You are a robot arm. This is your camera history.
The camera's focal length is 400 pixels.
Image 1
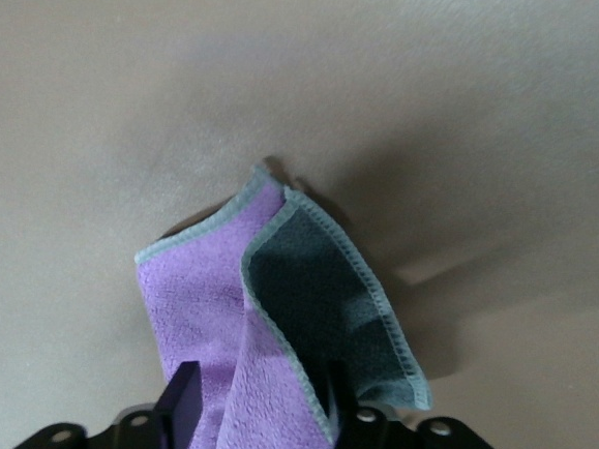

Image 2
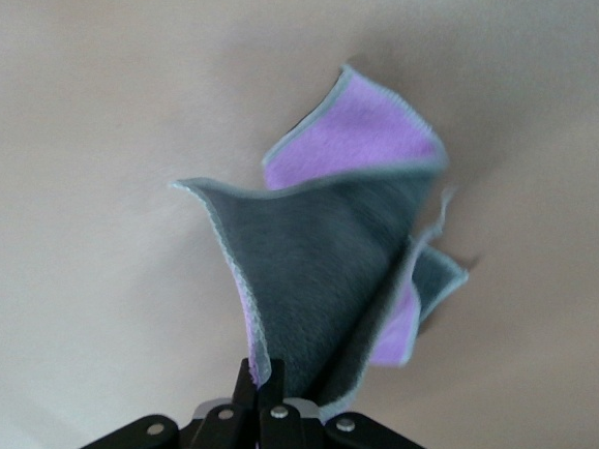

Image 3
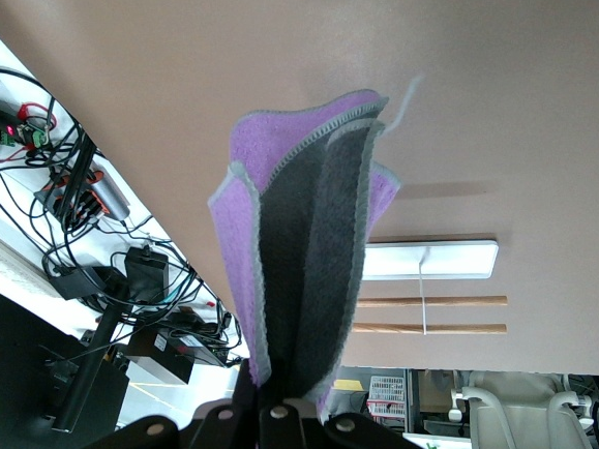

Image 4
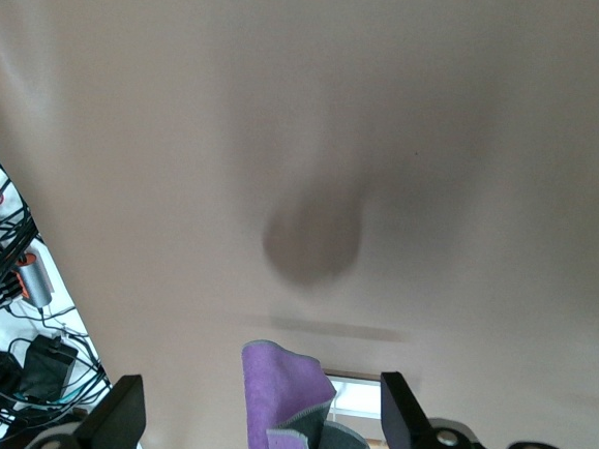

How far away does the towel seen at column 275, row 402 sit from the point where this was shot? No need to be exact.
32 centimetres
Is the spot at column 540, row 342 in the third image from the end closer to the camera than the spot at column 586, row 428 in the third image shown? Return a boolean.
True
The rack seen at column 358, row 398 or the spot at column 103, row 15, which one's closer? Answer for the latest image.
The spot at column 103, row 15
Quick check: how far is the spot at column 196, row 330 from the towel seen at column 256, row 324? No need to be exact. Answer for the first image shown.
5 centimetres
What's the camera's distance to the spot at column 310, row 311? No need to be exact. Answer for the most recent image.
60 centimetres
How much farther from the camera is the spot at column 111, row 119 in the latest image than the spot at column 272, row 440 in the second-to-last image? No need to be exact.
36 centimetres
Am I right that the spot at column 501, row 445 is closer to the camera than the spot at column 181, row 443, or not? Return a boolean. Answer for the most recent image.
True
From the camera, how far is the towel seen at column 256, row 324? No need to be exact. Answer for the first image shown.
15 centimetres
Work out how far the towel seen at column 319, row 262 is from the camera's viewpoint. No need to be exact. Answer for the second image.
18 centimetres
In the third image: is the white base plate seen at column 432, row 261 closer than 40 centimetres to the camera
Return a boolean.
False
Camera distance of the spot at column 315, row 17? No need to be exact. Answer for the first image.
13 centimetres
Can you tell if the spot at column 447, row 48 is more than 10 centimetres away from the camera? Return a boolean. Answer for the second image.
True
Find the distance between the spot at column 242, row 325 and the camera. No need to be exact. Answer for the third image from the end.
34 centimetres
